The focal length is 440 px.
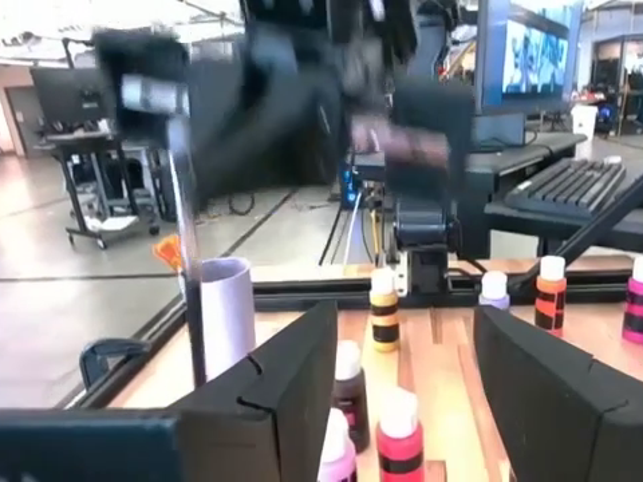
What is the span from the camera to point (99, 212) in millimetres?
4163

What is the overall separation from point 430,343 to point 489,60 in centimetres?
57.5

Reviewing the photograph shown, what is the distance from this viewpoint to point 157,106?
0.781ft

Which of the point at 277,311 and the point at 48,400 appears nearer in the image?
the point at 277,311

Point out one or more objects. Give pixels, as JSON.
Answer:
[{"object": "thin shaft", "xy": [184, 214]}]

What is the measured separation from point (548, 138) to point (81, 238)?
417.3cm

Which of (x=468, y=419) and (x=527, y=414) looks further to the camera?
(x=468, y=419)

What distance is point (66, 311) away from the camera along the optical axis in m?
2.799

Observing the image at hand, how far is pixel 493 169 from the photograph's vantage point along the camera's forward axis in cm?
86.8

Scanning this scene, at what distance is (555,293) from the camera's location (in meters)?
0.490

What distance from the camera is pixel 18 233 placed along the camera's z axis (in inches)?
177.46

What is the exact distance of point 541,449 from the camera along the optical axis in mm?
70

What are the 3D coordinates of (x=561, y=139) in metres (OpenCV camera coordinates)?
(0.667, -0.281, 1.139)

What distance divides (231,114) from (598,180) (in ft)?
3.035

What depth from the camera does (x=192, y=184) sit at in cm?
15.9

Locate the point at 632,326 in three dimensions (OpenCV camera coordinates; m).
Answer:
(0.367, 0.101, 0.473)

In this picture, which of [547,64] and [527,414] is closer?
[527,414]

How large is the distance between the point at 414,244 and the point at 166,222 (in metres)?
4.064
